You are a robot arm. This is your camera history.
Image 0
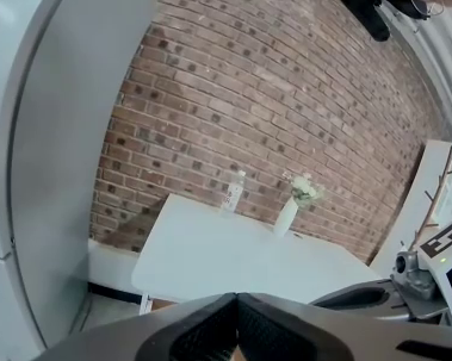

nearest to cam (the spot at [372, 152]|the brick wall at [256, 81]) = The brick wall at [256, 81].
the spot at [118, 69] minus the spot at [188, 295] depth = 28.1 centimeters.
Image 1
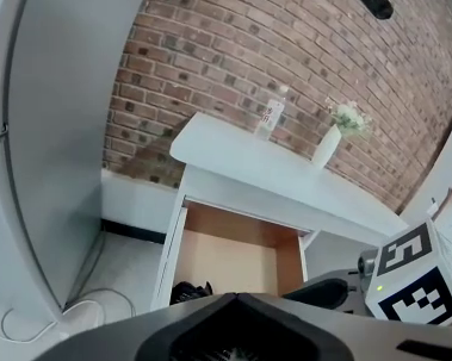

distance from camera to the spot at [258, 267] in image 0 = 49.5 centimeters.
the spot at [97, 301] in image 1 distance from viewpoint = 55.3 centimeters.
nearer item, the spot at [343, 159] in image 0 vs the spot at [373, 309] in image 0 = The spot at [373, 309] in image 0.
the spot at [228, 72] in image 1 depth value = 68.9 centimeters.
